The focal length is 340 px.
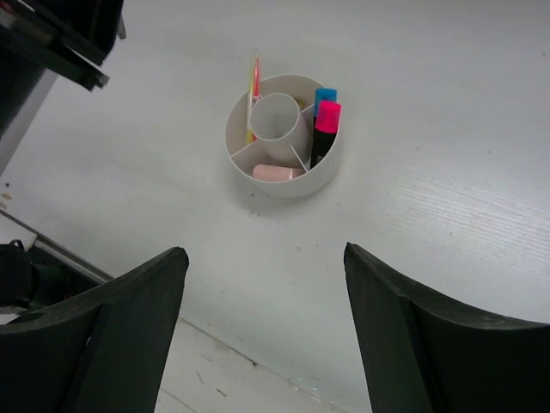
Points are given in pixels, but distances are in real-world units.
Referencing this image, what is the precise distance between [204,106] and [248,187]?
0.17 m

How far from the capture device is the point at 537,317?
37.5 centimetres

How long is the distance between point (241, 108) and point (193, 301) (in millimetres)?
281

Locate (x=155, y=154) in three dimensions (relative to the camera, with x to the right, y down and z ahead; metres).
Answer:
(-0.208, -0.093, 0.580)

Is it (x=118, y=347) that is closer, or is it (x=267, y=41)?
(x=118, y=347)

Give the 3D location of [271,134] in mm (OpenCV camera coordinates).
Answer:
(-7, -93, 427)

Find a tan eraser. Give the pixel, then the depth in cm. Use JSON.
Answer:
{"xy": [276, 173], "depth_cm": 43.4}

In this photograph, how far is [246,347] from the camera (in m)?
0.46

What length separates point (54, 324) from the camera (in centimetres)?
6.7

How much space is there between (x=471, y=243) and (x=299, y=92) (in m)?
0.29

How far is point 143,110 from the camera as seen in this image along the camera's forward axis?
61.1cm

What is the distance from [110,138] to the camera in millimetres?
617

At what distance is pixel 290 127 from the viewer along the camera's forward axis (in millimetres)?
423

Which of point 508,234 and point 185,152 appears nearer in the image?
point 508,234

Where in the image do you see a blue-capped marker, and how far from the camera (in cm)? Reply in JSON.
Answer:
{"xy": [324, 94], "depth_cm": 39.2}

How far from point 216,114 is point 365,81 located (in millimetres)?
242

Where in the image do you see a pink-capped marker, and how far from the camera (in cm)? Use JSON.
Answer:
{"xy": [326, 125], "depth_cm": 39.4}

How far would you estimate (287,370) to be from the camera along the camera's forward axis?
434 mm

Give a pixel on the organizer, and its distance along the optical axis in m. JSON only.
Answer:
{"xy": [320, 176], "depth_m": 0.418}

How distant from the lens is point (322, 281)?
45.0 cm

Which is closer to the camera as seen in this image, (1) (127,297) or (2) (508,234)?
(1) (127,297)
